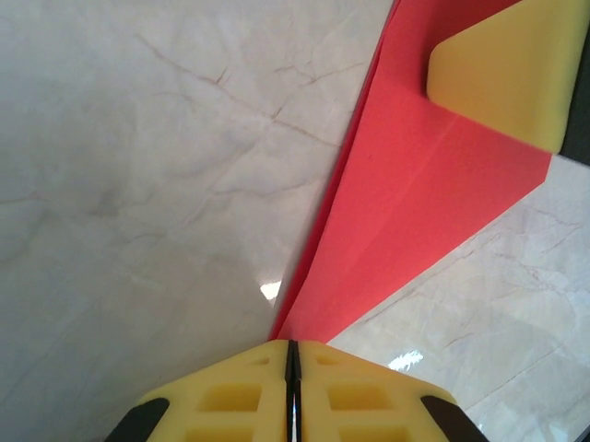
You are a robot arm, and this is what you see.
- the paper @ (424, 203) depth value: 12 cm.
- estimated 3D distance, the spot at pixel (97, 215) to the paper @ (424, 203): 9 cm.
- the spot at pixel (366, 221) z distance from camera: 10 cm.
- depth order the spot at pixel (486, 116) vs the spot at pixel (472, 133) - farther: The spot at pixel (472, 133).
